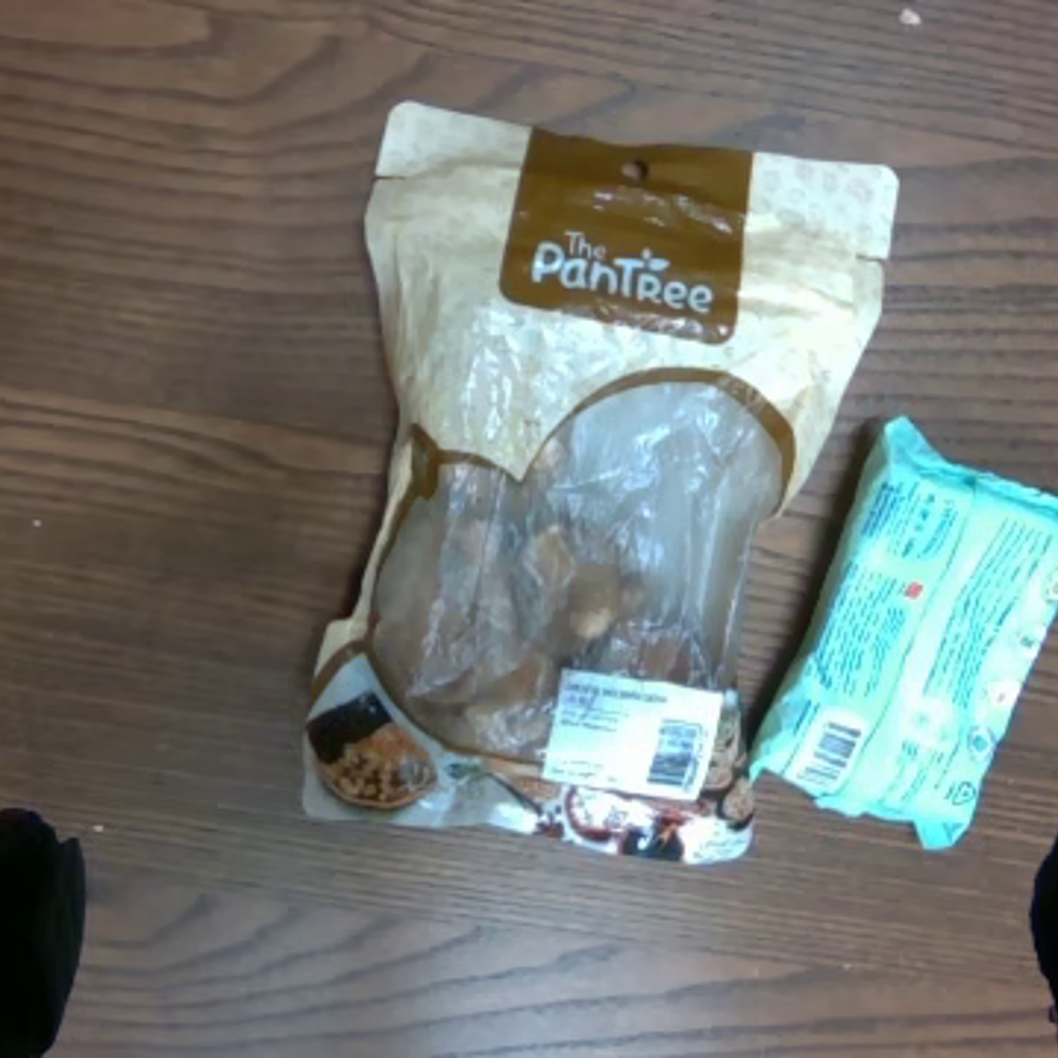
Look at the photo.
Query: Tapping the teal packet seen at (965, 545) on its left edge sends it which way, away from the centre or toward the centre of the image?
a. toward the centre b. away from the centre
Result: b
Query: A vertical line starts at the photo's centre and slides sideways. To reach a side edge without ever crossing the teal packet seen at (965, 545), which way should it slide, left or right?
a. right b. left
Result: b
